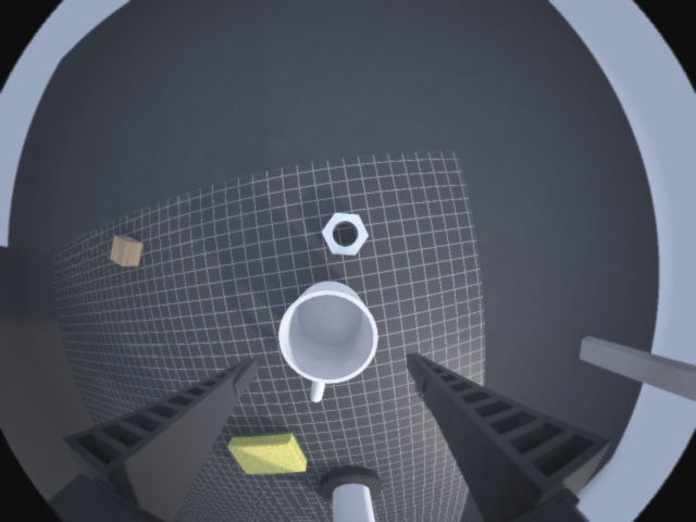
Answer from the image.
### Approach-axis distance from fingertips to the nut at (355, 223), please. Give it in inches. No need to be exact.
4

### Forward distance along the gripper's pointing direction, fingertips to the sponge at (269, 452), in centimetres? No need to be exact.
9

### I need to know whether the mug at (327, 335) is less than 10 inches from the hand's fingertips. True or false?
true

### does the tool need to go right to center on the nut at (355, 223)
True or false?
true

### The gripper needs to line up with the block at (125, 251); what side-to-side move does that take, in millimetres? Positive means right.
-257

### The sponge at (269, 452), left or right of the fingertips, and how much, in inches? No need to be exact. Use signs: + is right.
-3

